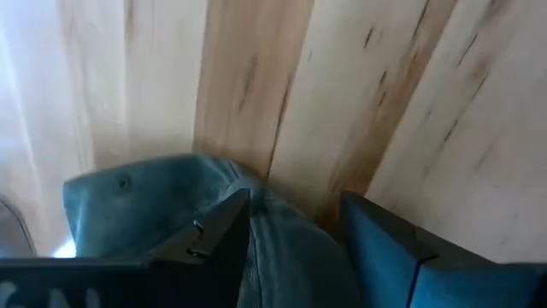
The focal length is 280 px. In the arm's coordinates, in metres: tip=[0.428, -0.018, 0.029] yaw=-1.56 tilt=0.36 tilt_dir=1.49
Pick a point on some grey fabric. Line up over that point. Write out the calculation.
Grey fabric: pixel (282, 248)
Spot straight below the gripper: (311, 188)
Offset right in the picture ≈ -0.006 m
Offset up in the picture ≈ -0.018 m
Picture right, in the arm's axes = (cos(yaw), sin(yaw)) = (cos(-1.56), sin(-1.56)) = (0.011, -1.000)
Picture up, in the arm's axes = (-sin(yaw), cos(yaw)) = (1.000, 0.011)
Move = offset right × picture right + offset up × picture up = -0.006 × (0.011, -1.000) + (-0.018) × (1.000, 0.011) = (-0.018, 0.006) m
Goal = tip + move = (0.428, -0.018) + (-0.018, 0.006) = (0.410, -0.012) m
Distance to move = √((-0.018)² + 0.006²) = 0.019 m
Lined up before moving (within 0.02 m)? 0.019 < 0.02, so yes
